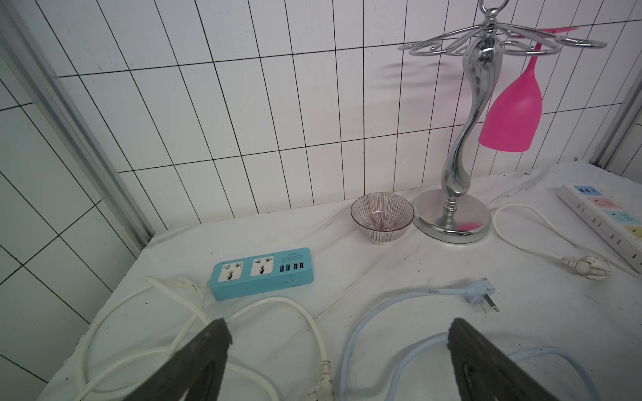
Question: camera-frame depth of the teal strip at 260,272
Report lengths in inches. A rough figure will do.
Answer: 14 in

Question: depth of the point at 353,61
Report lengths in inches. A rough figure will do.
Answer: 16 in

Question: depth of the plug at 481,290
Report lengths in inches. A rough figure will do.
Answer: 12 in

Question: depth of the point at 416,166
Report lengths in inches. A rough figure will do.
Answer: 21 in

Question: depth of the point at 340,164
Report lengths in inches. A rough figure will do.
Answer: 20 in

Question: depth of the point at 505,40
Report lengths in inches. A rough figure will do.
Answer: 12 in

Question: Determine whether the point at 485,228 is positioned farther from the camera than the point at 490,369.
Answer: Yes

